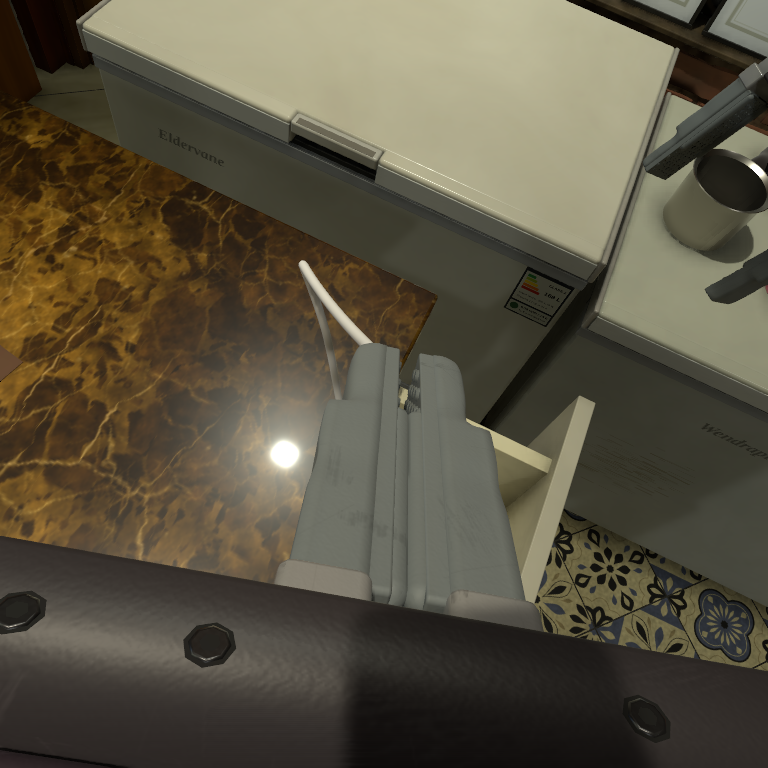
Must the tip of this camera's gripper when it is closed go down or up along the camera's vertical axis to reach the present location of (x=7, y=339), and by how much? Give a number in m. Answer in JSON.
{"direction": "up", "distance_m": 0.040}

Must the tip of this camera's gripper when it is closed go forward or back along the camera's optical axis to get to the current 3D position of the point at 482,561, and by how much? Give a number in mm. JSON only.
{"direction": "back", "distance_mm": 65}

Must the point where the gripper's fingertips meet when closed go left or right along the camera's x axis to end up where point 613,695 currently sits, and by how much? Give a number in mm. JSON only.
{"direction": "right", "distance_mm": 20}

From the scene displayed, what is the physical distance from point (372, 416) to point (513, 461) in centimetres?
48.8

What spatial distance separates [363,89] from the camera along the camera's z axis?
92.9 centimetres

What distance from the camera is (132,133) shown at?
1.067 meters

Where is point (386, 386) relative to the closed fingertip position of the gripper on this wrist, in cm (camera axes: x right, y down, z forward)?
(-0.3, -0.3, -2.5)

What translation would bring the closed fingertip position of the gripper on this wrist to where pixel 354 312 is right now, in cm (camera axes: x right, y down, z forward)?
(-3.1, -6.9, 41.2)

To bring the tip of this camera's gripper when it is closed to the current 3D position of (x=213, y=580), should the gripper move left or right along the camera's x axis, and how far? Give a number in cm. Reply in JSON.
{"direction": "left", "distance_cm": 2.1}

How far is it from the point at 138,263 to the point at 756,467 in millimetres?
1039

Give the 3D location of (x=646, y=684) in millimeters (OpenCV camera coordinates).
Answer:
(27, 31, 64)

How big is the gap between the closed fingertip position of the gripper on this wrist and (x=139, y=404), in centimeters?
39.4

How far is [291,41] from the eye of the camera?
0.953 meters

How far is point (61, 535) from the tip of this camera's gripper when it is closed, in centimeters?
38.5

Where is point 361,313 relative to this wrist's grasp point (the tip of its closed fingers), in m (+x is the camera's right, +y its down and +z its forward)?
(-0.024, -0.069, 0.413)

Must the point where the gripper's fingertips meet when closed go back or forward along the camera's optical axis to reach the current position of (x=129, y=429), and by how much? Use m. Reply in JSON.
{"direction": "forward", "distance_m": 0.329}

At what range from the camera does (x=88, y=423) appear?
480mm

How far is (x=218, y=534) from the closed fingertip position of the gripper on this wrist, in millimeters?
347

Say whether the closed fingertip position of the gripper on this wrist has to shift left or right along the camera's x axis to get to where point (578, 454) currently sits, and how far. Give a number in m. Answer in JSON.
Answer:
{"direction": "right", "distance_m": 0.177}

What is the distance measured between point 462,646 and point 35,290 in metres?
0.563
